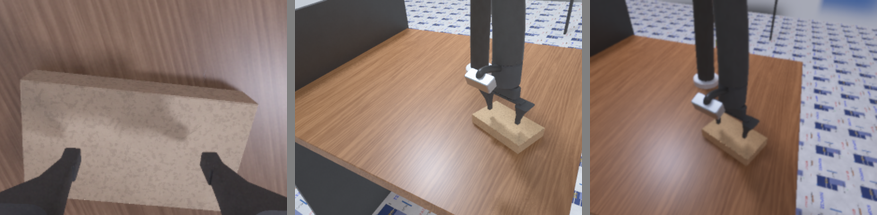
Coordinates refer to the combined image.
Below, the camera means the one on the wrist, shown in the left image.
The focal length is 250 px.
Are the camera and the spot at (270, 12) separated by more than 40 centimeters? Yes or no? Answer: No.
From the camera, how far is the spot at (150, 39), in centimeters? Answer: Around 16.4 centimeters.
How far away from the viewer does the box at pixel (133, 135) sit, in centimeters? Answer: Around 16.4 centimeters.
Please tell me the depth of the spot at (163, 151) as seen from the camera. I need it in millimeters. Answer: Around 169 millimeters.
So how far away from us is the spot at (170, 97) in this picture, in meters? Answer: Around 0.154 meters.
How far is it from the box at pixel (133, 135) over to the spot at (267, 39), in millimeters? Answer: Around 110 millimeters.
